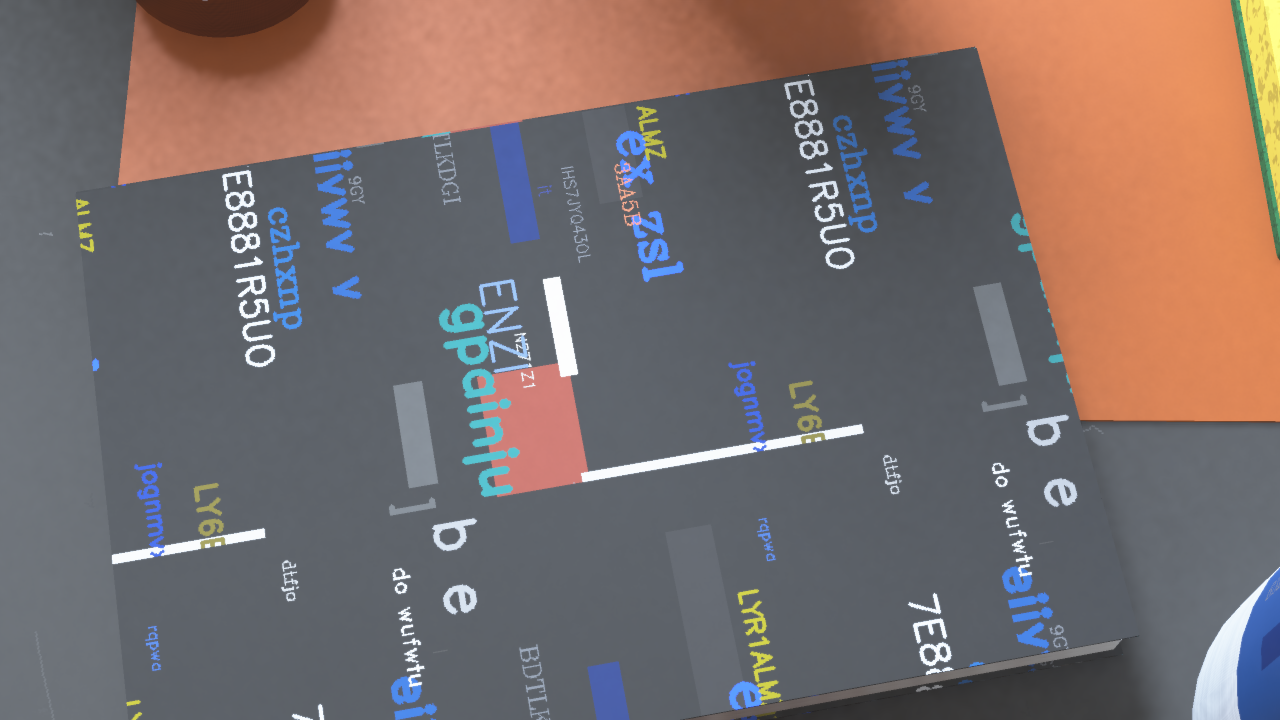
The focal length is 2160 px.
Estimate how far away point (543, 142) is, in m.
0.544
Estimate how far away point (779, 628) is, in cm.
49.8
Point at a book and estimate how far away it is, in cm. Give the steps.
Pixel: (597, 416)
Edge pixels: (107, 506), (1060, 352)
Apparent size = √((1060 - 107)² + (506 - 352)²) = 965 px
Real size ≈ 23.0 cm
Depth = focal length · real size / apparent size = 2160 · 23.0 / 965 = 51.5 cm
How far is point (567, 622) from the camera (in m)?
0.498
